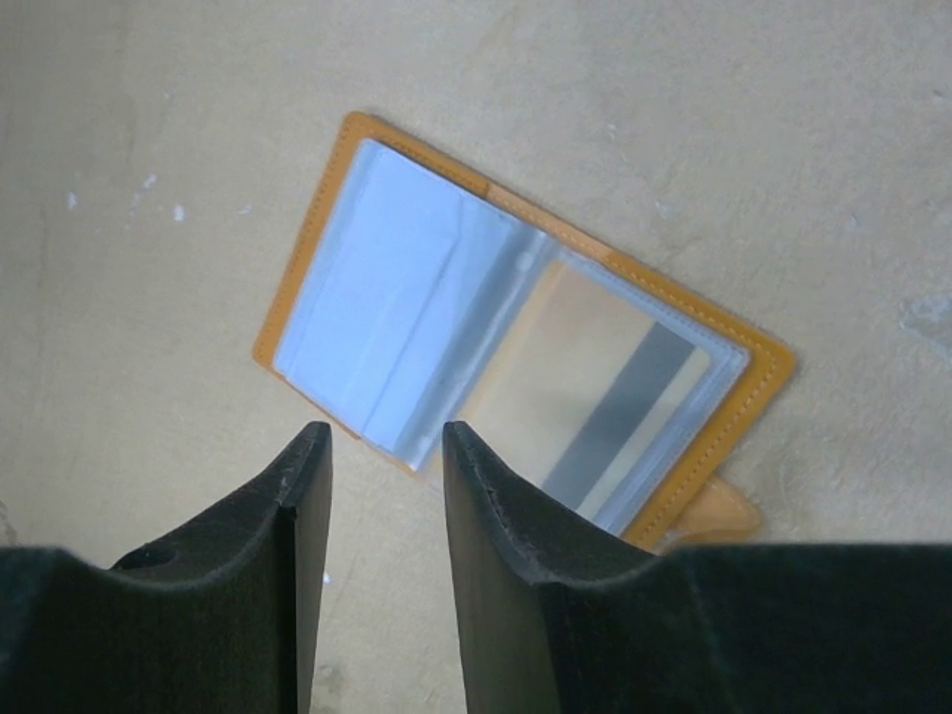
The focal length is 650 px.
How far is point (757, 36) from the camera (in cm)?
16.6
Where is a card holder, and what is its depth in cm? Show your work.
Position in the image: (457, 311)
Opposite edges: (297, 240), (712, 471)
Span in the image = √((712 − 297)² + (471 − 240)²) = 475 px
Physical span ≈ 16.0 cm
Distance = focal length × physical span / span in the image = 650 × 16.0 / 475 = 21.9 cm
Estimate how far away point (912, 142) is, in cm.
15.5
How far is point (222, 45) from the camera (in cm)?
24.9
